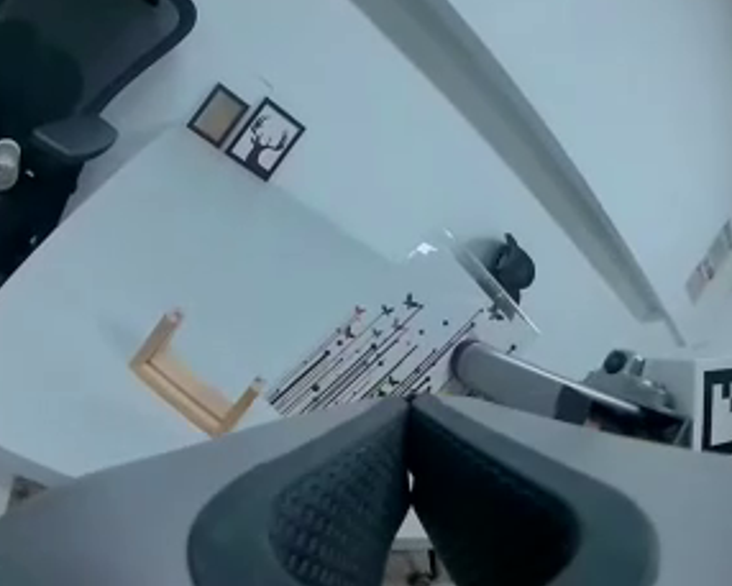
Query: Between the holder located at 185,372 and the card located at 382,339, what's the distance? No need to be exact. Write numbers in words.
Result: one hundred ninety-eight millimetres
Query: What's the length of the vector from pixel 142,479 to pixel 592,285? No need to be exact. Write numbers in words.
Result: two thousand seventy-two millimetres
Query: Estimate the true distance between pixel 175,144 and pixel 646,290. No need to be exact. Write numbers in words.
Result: two thousand three hundred thirteen millimetres
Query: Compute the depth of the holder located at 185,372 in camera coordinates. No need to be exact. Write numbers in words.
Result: three hundred fifteen millimetres
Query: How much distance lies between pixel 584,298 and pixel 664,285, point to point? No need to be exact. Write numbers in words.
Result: five hundred forty-five millimetres
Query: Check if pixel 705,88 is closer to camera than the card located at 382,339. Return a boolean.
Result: false
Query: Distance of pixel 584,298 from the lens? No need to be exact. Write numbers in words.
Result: one thousand eight hundred two millimetres
